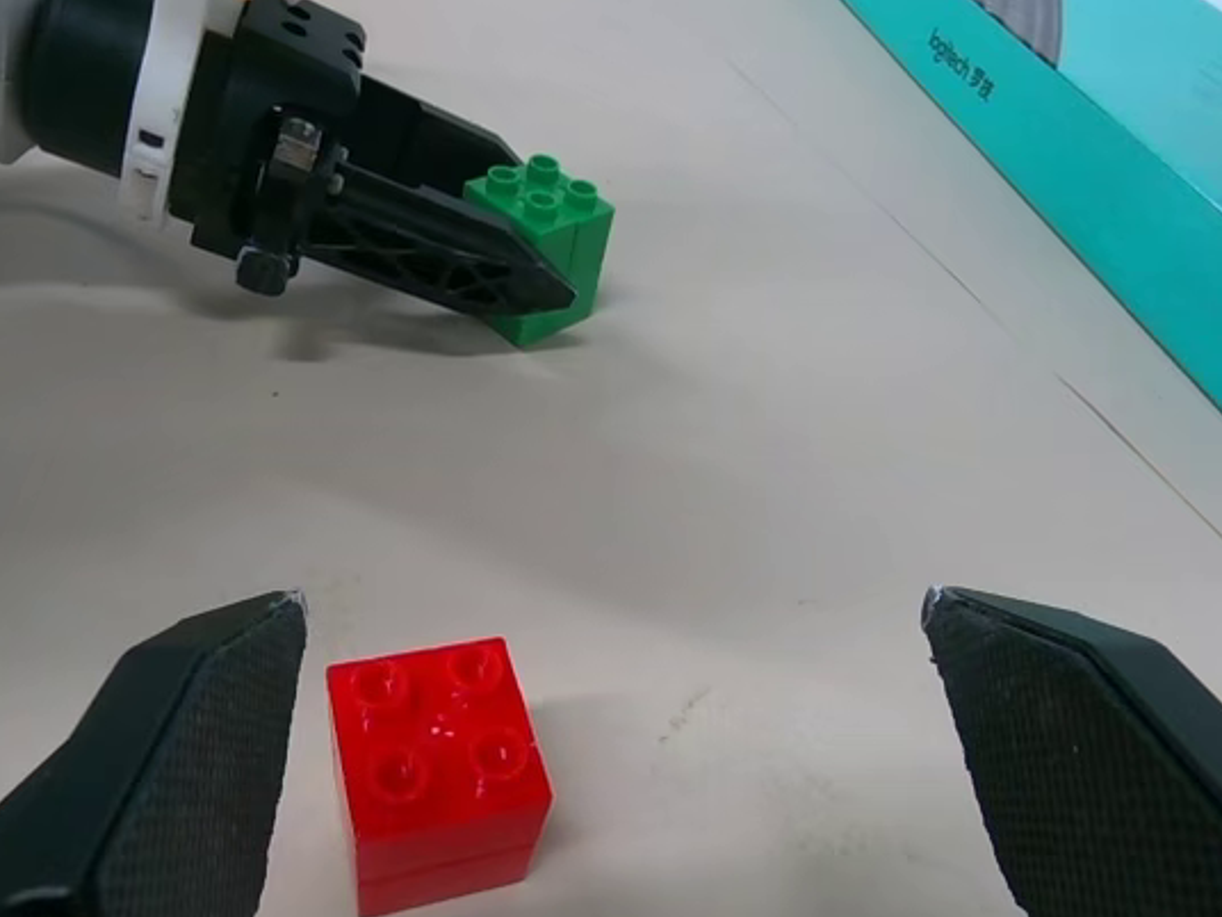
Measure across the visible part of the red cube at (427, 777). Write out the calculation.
Actual size ≈ 3.0 cm
Endpoints: (345, 791), (541, 759)
Size in the image = sqrt((541 - 345)^2 + (791 - 759)^2) = 199 px
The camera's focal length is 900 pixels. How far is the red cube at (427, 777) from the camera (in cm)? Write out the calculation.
Depth = focal length * actual size / size in the image = 900 * 3.0 / 199 = 13.6 cm
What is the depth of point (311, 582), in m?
0.19
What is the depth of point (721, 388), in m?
0.25
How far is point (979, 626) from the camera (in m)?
0.09
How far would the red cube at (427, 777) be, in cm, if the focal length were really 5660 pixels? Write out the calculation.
Depth = focal length * actual size / size in the image = 5660 * 3.0 / 199 = 85.3 cm
